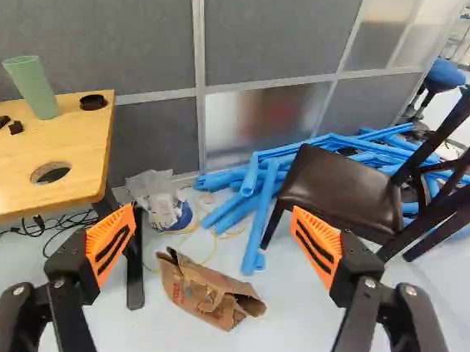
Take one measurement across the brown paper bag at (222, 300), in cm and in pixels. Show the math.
Physical size ≈ 36.3 cm
Opposite edges: (160, 272), (257, 316)
Size in pixels = √((257 - 160)² + (316 - 272)²) = 107 px
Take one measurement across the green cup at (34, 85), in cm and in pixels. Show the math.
Physical size ≈ 8.1 cm
Opposite edges: (20, 92), (46, 81)
Size in pixels = √((46 - 20)² + (92 - 81)²) = 28 px
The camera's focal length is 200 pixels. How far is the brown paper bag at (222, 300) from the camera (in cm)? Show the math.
Distance = focal length · physical size / size in pixels = 200 · 36.3 / 107 = 67.9 cm
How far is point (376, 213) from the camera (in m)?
0.683
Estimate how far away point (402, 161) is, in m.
1.183
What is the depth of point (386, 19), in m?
1.023
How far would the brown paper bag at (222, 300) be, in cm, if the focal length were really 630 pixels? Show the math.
Distance = focal length · physical size / size in pixels = 630 · 36.3 / 107 = 213.7 cm
